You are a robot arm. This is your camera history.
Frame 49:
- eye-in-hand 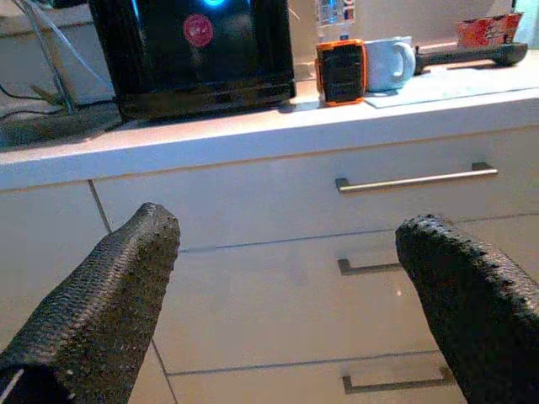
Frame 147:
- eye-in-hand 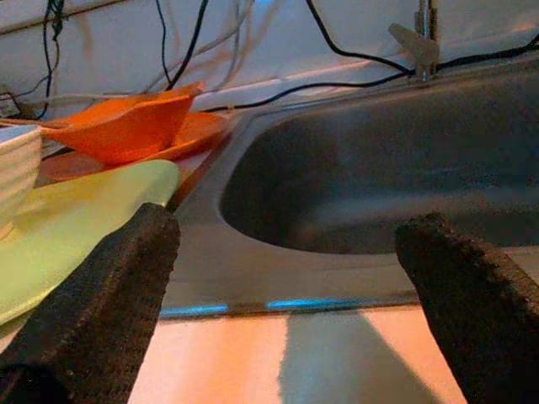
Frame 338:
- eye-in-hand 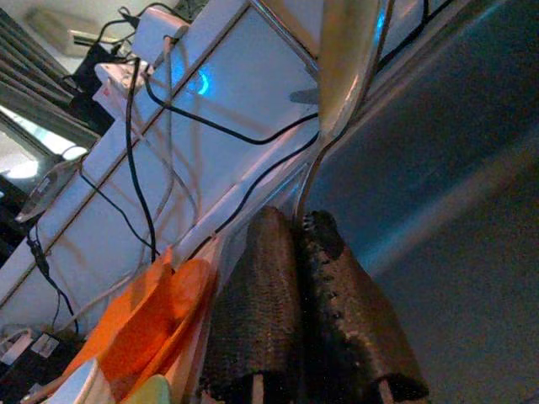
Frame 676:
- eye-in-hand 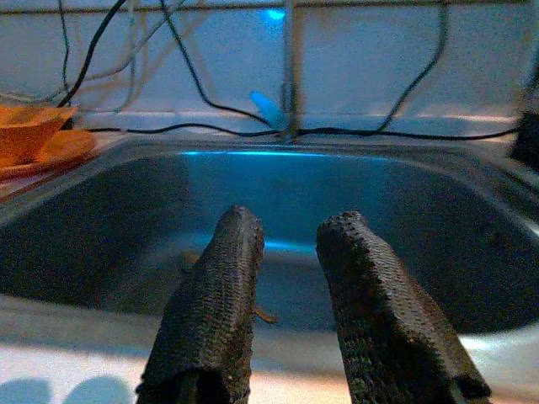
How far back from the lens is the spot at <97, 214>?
41.2 centimetres

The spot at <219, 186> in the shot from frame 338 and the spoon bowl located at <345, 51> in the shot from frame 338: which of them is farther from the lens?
the spot at <219, 186> in the shot from frame 338

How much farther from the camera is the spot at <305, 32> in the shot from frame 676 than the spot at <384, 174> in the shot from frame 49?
7.4 centimetres

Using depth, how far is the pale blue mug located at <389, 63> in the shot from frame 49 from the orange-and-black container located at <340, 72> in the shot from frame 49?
8.1 centimetres

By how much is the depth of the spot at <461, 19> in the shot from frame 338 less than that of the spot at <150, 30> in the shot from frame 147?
13.6 centimetres

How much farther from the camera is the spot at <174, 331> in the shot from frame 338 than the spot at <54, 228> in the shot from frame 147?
14.7 centimetres

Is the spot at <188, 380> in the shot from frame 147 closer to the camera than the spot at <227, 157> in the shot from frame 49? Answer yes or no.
yes

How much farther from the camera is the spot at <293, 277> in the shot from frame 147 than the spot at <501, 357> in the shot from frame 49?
7.2 centimetres

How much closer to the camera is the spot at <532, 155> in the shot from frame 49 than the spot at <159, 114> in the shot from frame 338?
7.9 centimetres

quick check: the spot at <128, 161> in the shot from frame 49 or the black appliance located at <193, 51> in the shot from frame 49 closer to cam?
the spot at <128, 161> in the shot from frame 49

